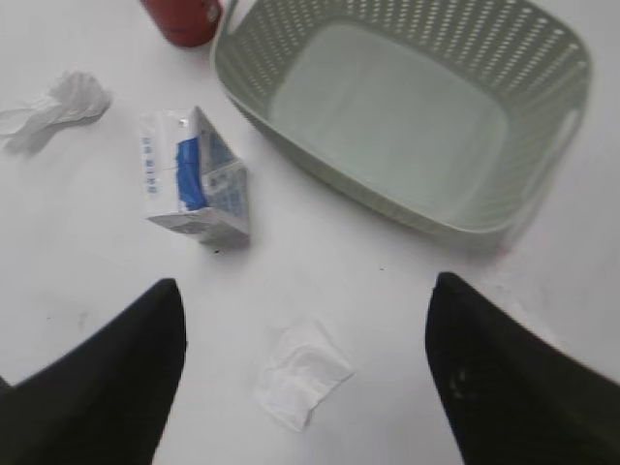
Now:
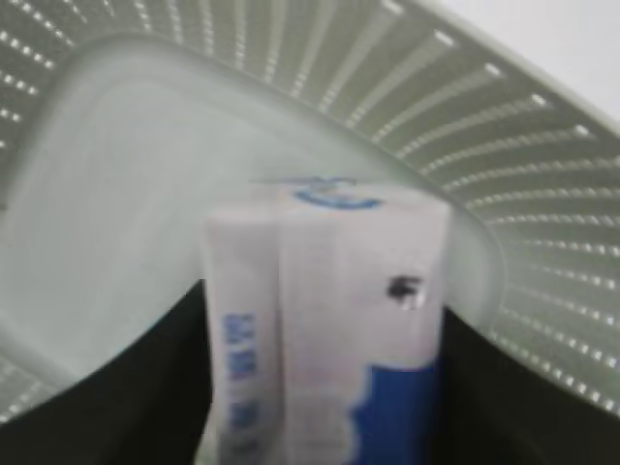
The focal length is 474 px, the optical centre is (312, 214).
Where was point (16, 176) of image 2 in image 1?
[290, 70]
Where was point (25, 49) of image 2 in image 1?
[307, 15]
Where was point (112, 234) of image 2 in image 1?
[324, 98]
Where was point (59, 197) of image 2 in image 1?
[304, 81]
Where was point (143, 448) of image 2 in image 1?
on the gripper
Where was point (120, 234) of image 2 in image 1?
[327, 98]
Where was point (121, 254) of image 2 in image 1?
[326, 106]
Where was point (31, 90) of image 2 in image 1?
[303, 33]
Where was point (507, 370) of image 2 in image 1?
on the gripper
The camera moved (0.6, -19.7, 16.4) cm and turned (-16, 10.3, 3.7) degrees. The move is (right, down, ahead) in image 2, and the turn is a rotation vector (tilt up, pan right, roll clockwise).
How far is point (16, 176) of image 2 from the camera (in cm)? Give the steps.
In image 1: (290, 70)
Lens distortion: small
Corrected for the turn = (290, 70) rotated by (16, -10.3, -3.7) degrees = (177, -95)
Parallax in y = -95 - 176 = -271 px
Pixels from centre = -95 - 214 = -309 px
Depth = (focal length · move down - pixels from centre · move ahead) / parallax = (474 · (-19.7) - (-309) · 16.4) / (-271) = (-9337.8 - (-5067.6)) / (-271) = -4270.2 / (-271) = 15.8 cm
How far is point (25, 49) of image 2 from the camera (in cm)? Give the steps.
In image 1: (307, 15)
Lens distortion: small
Corrected for the turn = (307, 15) rotated by (16, -10.3, -3.7) degrees = (190, -170)
Parallax in y = -170 - 49 = -219 px
Pixels from centre = -170 - 214 = -384 px
Depth = (focal length · move down - pixels from centre · move ahead) / parallax = (474 · (-19.7) - (-384) · 16.4) / (-219) = (-9337.8 - (-6297.6)) / (-219) = -3040.2 / (-219) = 13.9 cm
